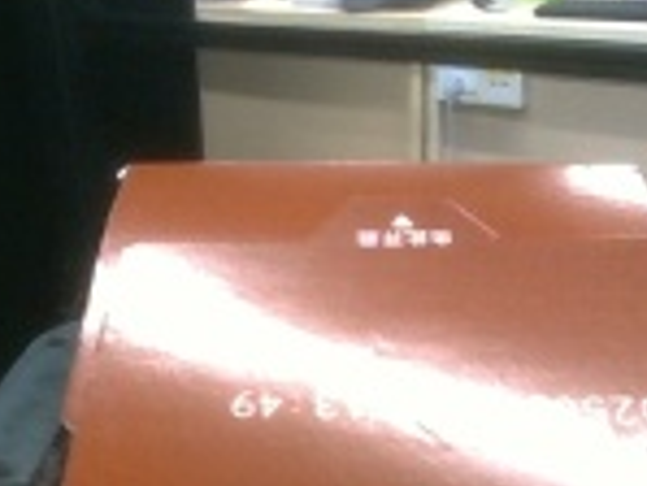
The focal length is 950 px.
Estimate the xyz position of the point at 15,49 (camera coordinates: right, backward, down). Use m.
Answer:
(-0.506, -1.560, -0.314)

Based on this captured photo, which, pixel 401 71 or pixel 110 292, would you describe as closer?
pixel 110 292

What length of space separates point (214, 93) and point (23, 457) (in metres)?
2.099

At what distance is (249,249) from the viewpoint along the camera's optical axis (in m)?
0.089

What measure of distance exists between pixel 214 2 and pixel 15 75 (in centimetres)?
51.5

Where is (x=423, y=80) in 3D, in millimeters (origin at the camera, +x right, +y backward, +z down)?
(185, -1804, -301)

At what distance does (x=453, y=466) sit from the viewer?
70mm

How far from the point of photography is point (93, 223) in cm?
165.7

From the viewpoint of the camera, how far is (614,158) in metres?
1.687

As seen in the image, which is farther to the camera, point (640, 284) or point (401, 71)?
point (401, 71)

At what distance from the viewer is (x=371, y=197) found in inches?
3.78

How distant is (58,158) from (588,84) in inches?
36.05

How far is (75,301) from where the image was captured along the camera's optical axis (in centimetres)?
171.6

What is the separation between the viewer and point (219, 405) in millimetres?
74

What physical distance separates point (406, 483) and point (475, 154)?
1791 millimetres

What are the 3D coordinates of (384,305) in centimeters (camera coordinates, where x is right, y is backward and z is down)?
(0.5, -8.3, 0.6)

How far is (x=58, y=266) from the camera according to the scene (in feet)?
5.580

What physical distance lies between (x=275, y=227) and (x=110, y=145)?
5.148ft

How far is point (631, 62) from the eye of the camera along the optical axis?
1.118 meters
